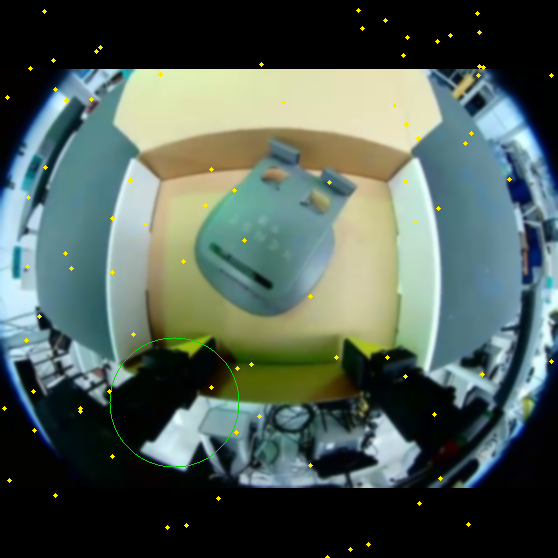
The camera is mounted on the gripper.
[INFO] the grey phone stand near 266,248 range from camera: 9 centimetres
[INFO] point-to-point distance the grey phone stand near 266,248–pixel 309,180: 5 centimetres
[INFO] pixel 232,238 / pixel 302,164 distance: 7 centimetres
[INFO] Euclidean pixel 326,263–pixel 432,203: 8 centimetres
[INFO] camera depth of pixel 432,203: 7 centimetres
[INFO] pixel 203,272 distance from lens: 11 centimetres
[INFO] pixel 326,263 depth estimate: 11 centimetres
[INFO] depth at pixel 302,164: 11 centimetres
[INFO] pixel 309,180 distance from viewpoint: 9 centimetres
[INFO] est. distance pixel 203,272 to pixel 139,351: 8 centimetres
